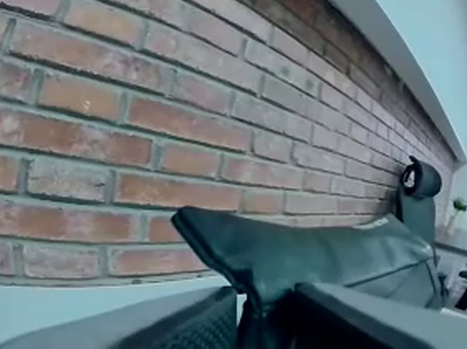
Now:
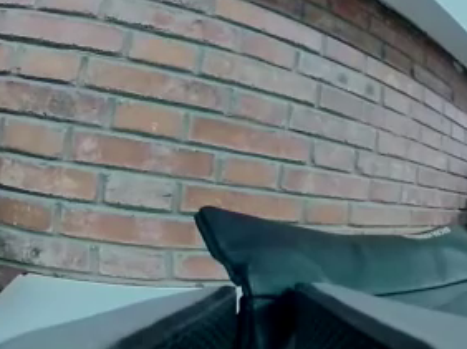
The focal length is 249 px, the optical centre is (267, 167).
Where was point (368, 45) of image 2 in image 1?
[312, 40]
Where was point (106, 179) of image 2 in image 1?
[29, 165]
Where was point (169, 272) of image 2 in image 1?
[103, 269]
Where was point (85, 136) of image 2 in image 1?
[6, 113]
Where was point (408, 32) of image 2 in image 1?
[348, 32]
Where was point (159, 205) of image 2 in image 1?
[91, 196]
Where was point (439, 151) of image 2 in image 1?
[365, 146]
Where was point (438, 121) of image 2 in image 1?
[366, 118]
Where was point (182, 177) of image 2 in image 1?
[117, 164]
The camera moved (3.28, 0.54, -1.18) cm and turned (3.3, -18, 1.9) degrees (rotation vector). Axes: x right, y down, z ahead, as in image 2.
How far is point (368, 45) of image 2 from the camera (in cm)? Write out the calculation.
In image 1: (312, 40)
Lens distortion: too large to triangulate
Depth by eye: about 54.6 cm
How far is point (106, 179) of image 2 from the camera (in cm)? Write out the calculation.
In image 1: (29, 165)
Lens distortion: too large to triangulate
Depth by eye: about 34.6 cm
